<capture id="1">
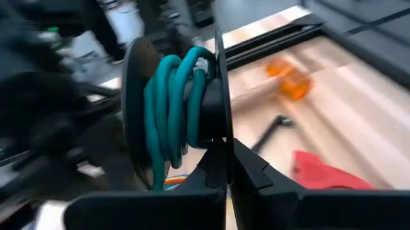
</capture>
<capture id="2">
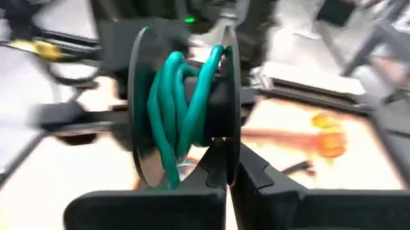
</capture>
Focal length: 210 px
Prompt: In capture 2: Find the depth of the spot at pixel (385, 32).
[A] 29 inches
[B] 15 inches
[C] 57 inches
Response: C

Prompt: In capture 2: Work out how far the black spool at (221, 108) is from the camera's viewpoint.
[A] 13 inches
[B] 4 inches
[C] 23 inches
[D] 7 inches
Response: B

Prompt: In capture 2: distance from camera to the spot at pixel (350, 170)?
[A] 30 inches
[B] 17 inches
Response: B

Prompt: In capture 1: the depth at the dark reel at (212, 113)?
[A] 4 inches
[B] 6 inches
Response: A

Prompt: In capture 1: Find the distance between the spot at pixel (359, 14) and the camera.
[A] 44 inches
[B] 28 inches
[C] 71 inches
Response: C

